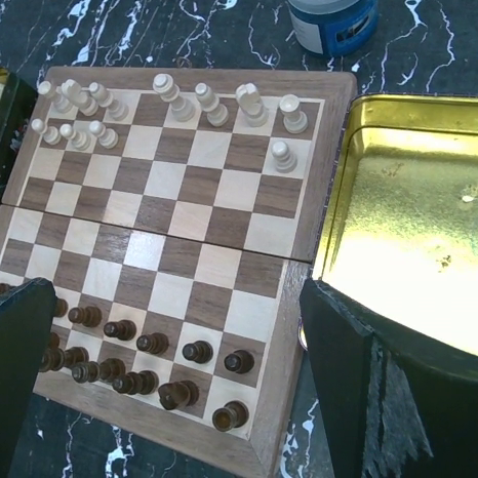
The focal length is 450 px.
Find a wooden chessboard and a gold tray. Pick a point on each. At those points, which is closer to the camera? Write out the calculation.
Wooden chessboard: pixel (165, 227), depth ≈ 34.2 cm
Gold tray: pixel (476, 236), depth ≈ 28.4 cm
Comparison: 28.4 < 34.2
Answer: gold tray
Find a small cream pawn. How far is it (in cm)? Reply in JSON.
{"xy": [108, 138], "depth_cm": 37.3}
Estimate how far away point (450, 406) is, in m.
0.064
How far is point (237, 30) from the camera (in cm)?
39.4
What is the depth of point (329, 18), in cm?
31.2
